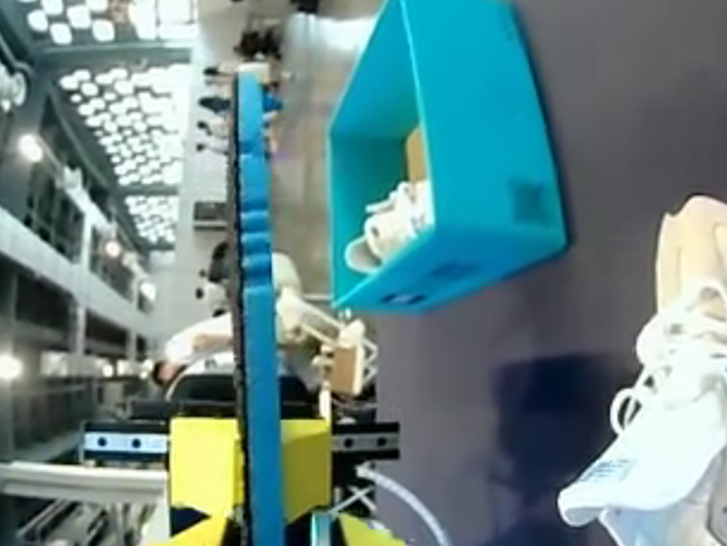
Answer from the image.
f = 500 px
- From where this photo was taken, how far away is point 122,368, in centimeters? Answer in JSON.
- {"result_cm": 703.0}
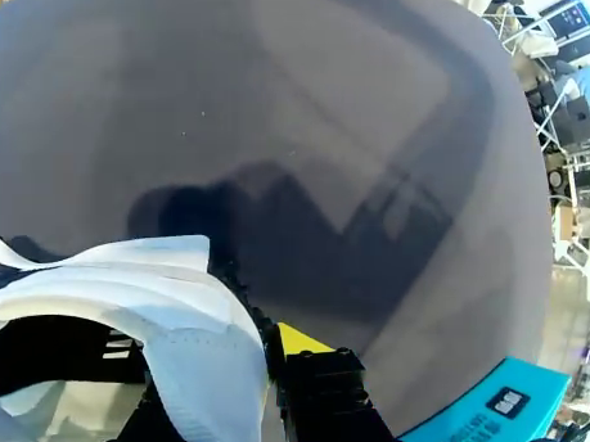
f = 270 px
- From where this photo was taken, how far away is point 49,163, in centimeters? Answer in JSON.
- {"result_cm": 14.4}
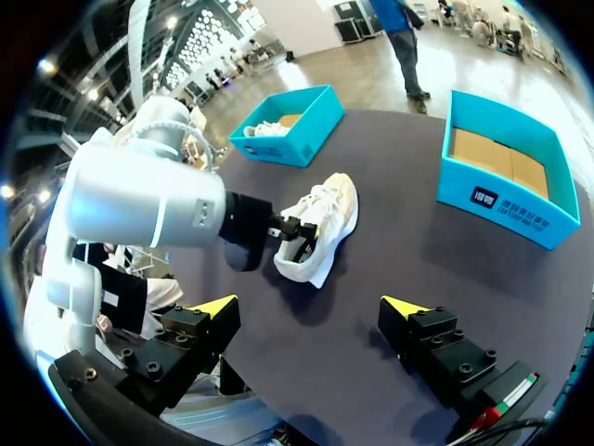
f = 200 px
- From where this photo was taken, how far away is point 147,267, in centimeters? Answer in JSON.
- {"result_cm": 286.6}
